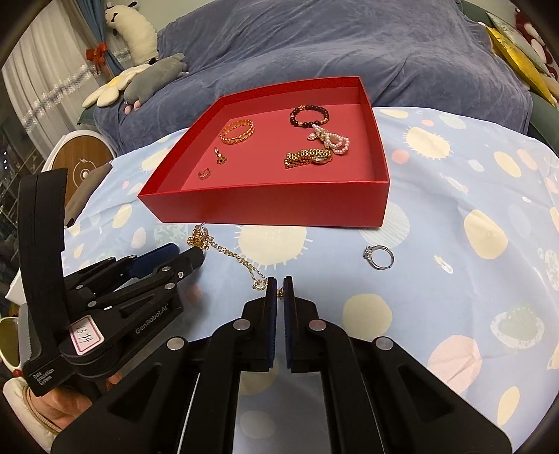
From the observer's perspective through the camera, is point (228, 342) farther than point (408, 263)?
No

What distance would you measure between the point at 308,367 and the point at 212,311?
4.29 inches

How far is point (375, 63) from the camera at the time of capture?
506 millimetres

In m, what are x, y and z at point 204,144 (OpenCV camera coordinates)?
(-0.115, -0.127, 0.298)

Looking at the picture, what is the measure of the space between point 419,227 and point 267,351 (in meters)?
0.15

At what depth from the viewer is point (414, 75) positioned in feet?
1.56

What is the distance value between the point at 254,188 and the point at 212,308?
99 mm

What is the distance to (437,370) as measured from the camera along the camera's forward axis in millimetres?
87

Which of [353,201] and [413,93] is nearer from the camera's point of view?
[353,201]

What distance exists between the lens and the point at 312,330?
0.08 metres

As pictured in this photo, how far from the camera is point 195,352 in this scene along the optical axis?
6.8 centimetres

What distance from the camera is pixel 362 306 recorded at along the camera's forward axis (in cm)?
13.2

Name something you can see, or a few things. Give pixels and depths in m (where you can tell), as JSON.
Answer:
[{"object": "necklace", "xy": [241, 260]}, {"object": "silver ring", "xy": [378, 257]}, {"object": "tray", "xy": [266, 203], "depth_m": 0.163}]

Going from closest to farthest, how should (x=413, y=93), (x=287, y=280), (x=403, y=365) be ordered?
(x=403, y=365), (x=287, y=280), (x=413, y=93)

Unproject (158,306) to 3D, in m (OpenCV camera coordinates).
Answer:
(-0.065, 0.043, 0.097)

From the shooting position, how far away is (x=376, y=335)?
4.63 inches

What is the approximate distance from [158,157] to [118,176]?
0.423 ft

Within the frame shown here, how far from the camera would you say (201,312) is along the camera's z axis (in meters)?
0.15
